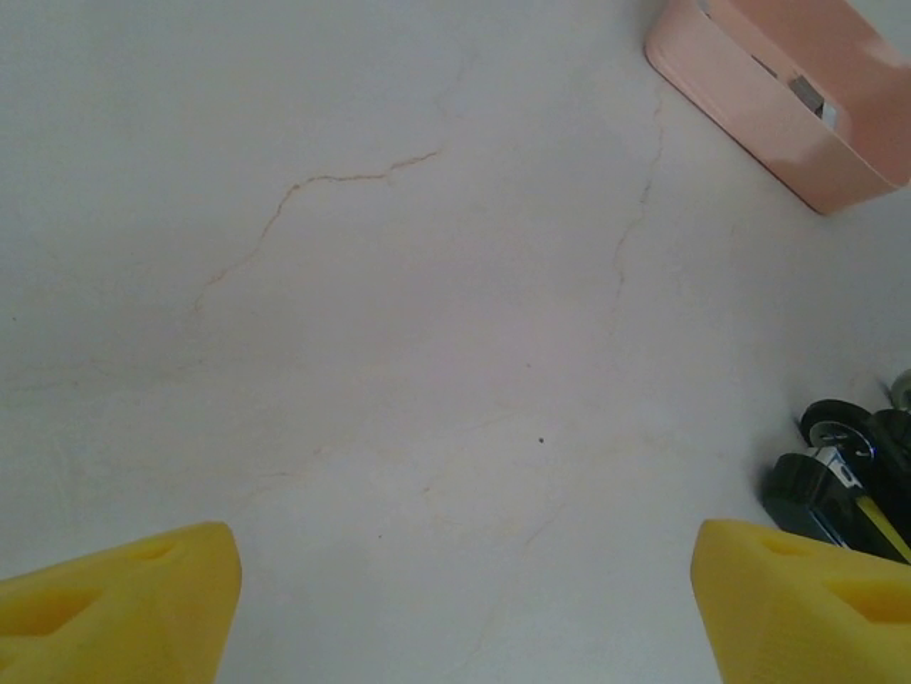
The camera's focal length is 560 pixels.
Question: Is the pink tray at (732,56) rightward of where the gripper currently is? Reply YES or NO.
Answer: YES

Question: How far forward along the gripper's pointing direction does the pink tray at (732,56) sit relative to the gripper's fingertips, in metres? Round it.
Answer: 0.27

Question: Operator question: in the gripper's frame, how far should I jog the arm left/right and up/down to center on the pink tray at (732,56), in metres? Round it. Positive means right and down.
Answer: (0.15, -0.08)

